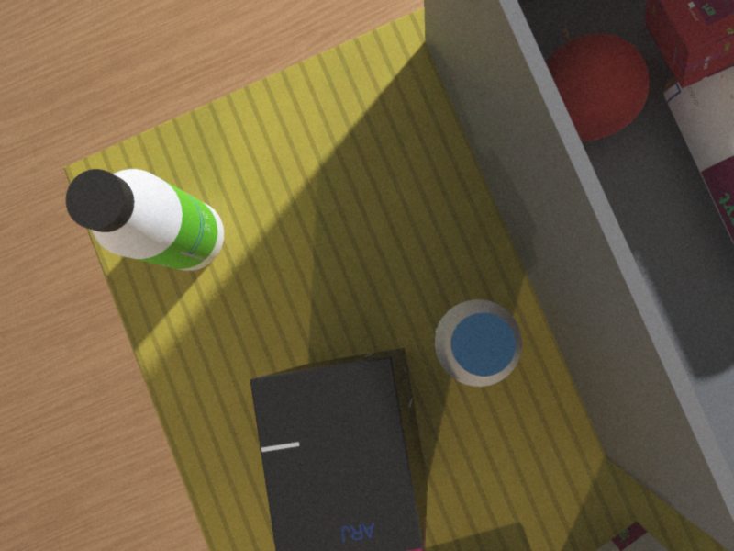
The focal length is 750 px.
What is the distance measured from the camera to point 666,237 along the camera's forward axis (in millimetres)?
480

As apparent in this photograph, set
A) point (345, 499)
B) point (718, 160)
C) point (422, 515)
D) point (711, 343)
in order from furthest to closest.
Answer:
point (711, 343) > point (718, 160) > point (422, 515) > point (345, 499)

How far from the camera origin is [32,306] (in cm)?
139.2

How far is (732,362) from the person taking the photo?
1.545 feet

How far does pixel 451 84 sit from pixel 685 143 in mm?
157

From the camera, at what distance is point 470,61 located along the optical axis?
38.3 cm

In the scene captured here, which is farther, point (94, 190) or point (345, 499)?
point (94, 190)

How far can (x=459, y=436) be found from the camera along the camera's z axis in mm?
486

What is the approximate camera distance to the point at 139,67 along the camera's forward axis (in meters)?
1.407

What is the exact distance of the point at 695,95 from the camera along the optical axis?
1.447 feet

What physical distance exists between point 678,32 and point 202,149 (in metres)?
0.306

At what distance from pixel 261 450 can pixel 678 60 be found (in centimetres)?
31.0

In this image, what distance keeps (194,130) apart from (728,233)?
0.359 m

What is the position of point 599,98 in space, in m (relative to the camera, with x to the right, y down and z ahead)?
(0.133, -0.101, 0.428)

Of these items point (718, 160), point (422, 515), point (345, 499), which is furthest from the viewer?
point (718, 160)

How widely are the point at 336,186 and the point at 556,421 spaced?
0.211 metres

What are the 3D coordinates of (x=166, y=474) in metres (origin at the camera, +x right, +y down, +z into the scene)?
(-0.361, 0.358, 1.347)

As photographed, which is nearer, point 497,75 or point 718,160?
point 497,75

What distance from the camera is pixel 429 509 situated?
1.587 ft

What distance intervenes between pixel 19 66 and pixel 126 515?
2.842 ft

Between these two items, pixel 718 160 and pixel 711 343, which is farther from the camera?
pixel 711 343

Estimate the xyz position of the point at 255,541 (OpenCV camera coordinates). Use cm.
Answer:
(-7.3, 17.5, 49.2)

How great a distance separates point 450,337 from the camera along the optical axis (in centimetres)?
37.5
